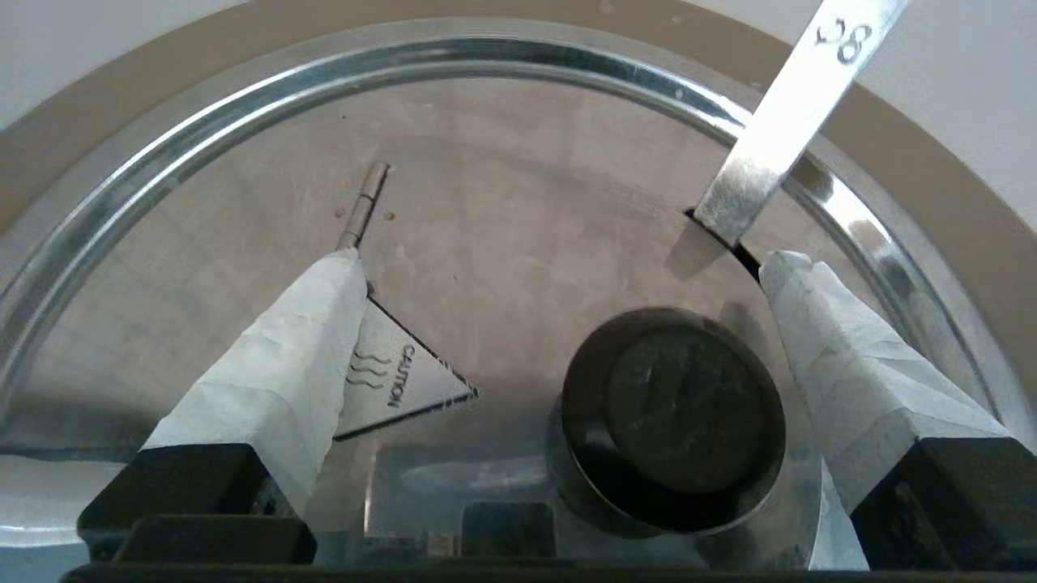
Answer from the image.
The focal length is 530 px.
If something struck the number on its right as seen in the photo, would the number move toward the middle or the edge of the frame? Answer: The middle.
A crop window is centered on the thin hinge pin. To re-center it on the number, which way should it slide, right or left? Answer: Right.
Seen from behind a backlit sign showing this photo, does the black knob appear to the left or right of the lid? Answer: Left.
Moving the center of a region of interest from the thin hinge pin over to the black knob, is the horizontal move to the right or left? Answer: Right.
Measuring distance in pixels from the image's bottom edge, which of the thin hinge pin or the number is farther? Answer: The number.
